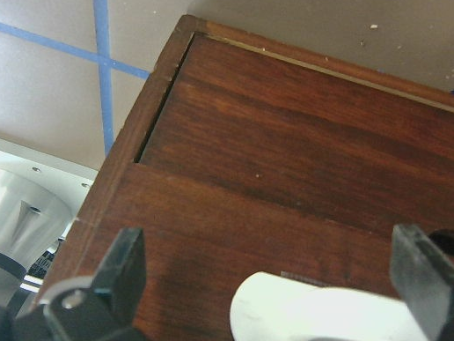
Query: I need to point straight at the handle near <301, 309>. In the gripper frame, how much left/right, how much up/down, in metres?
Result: 0.015 metres right, 0.039 metres down
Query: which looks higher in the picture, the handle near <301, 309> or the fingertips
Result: the fingertips
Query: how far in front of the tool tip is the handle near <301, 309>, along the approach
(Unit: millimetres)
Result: 6 millimetres
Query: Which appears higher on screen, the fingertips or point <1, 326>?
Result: the fingertips
